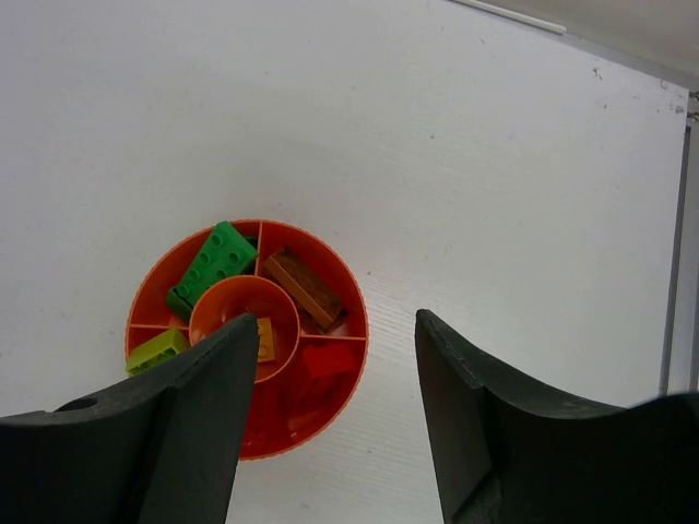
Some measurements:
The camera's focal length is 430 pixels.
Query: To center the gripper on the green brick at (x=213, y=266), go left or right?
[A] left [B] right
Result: [A]
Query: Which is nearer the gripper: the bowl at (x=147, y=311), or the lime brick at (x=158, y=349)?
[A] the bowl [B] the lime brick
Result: [B]
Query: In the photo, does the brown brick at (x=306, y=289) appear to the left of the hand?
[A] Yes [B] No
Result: [A]
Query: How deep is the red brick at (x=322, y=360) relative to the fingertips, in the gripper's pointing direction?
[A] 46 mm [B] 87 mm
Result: [A]
